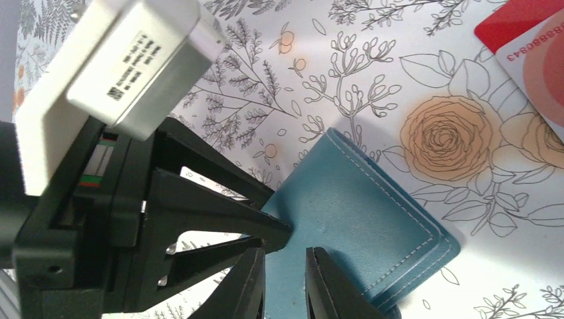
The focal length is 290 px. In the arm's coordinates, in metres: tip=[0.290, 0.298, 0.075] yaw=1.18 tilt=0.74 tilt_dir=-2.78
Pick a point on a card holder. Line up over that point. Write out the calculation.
Card holder: at (347, 209)
Going straight down, the gripper lands at: (343, 239)
Offset right in the image ~ 0.003 m
Offset up in the image ~ 0.014 m
Image right, in the arm's axes = (cos(yaw), sin(yaw)) = (cos(1.18), sin(1.18)) = (0.381, 0.925)
Image up, in the arm's axes = (-sin(yaw), cos(yaw)) = (-0.925, 0.381)
Move = offset right * image right + offset up * image up = 0.003 * (0.381, 0.925) + 0.014 * (-0.925, 0.381) = (-0.012, 0.008) m
New position = tip + move = (0.290, 0.298) + (-0.012, 0.008) = (0.278, 0.306) m
Length of the move = sqrt((-0.012)**2 + 0.008**2) = 0.014 m
Lined up already (within 0.02 m)? 0.014 < 0.02, so yes
